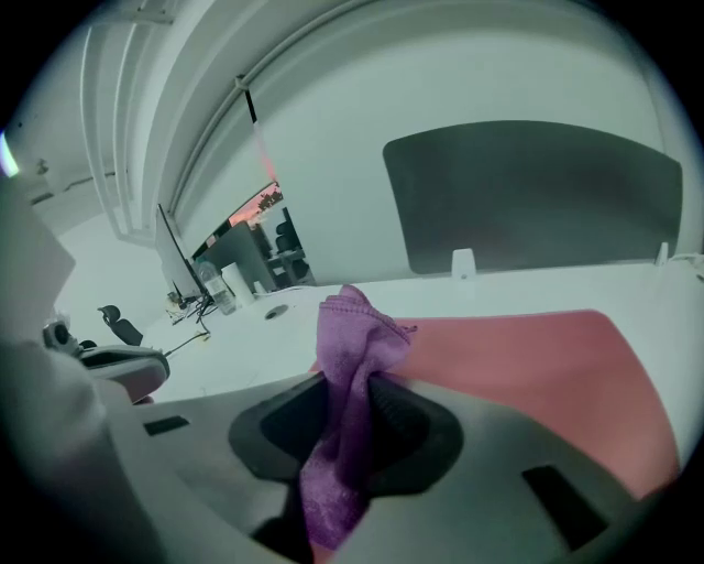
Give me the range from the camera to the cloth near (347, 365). 0.093 m
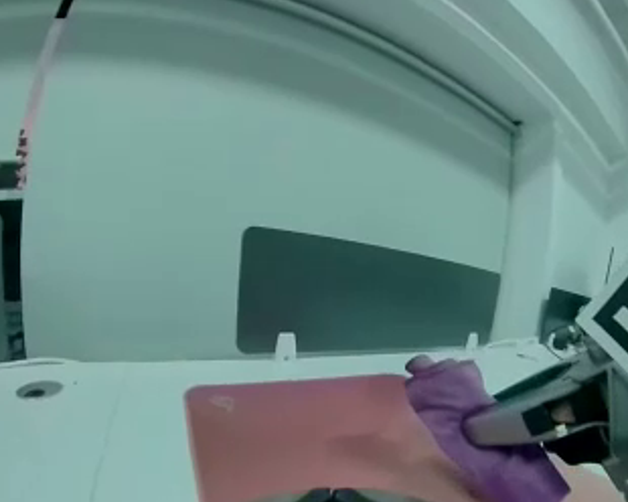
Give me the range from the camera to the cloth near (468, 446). 0.189 m
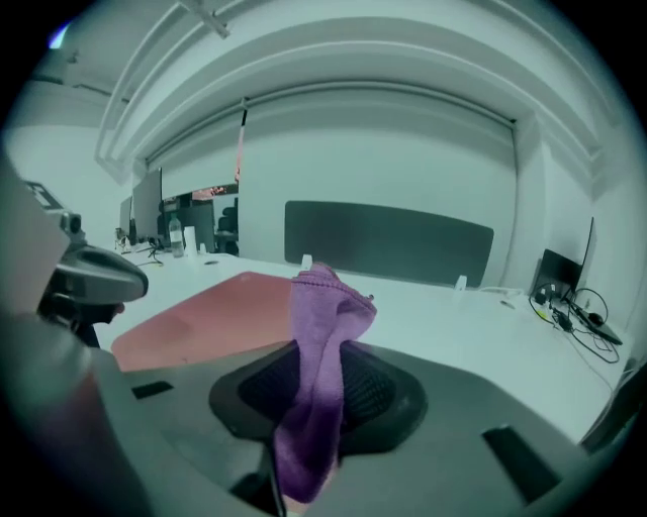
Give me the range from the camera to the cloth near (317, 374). 0.091 m
